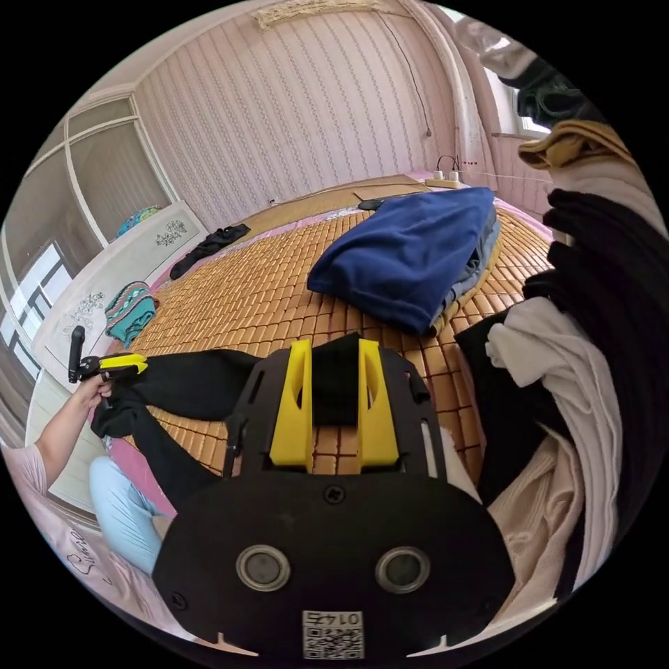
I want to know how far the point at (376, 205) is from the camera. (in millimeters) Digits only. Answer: 579
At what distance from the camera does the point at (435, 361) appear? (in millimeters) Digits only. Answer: 188
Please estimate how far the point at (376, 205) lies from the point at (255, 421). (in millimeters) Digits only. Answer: 739
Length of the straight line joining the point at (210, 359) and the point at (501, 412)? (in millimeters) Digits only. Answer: 364
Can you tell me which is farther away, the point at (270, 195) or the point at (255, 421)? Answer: point at (270, 195)
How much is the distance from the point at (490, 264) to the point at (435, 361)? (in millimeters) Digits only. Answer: 201
